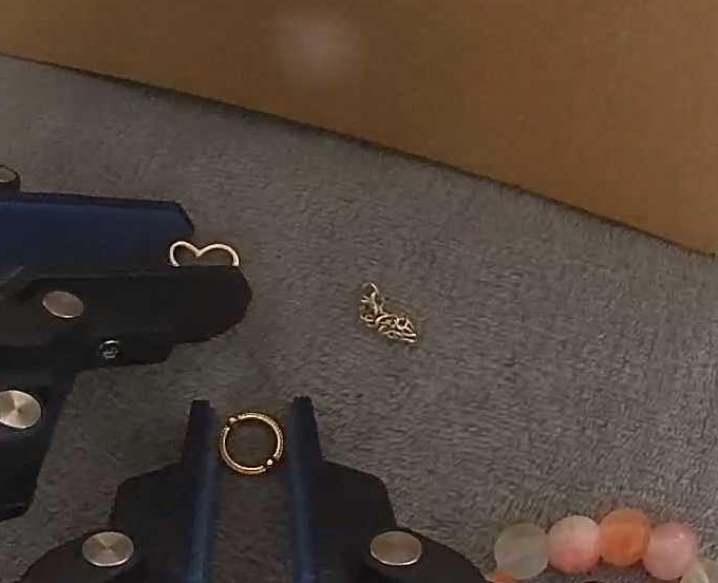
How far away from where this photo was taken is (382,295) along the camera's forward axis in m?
0.141

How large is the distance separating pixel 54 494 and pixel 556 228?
127 mm

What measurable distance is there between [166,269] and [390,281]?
0.050 metres

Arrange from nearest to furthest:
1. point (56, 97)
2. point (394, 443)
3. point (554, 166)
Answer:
point (394, 443)
point (554, 166)
point (56, 97)

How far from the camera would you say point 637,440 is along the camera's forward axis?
0.390 feet

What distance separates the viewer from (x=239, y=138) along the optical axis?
16.2cm

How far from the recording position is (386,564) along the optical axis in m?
0.074

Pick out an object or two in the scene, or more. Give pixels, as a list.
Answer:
- butterfly pendant (193, 254)
- small gold chain (389, 317)
- pink bead bracelet (661, 566)
- small gold ring (248, 446)

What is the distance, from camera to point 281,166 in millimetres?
158

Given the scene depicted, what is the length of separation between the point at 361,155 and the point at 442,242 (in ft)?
0.105

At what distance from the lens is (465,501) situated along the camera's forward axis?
11.7 centimetres

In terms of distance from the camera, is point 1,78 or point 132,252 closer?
point 132,252

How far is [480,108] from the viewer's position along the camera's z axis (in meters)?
0.140

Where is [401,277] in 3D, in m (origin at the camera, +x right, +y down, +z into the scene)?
(0.009, -0.003, 0.143)

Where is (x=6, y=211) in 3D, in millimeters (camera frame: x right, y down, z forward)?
(-69, -16, 114)

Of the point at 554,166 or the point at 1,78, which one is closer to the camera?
the point at 554,166

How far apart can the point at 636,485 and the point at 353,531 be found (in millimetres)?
64

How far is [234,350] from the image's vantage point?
0.438ft
